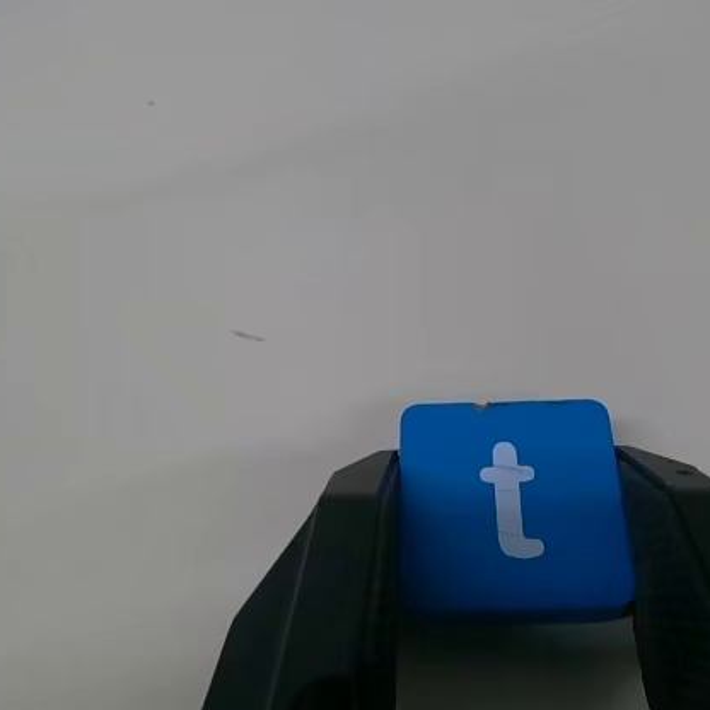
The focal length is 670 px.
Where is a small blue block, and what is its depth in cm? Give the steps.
Position in the image: (514, 516)
Endpoints: (511, 403), (518, 620)
Size in the image = sqrt((518 - 511)**2 + (620 - 403)**2) = 217 px
Actual size ~ 3.0 cm
Distance = focal length * actual size / size in the image = 670 * 3.0 / 217 = 9.3 cm
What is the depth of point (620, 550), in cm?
8.6
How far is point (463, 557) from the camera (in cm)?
8.7
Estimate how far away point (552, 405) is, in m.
0.096
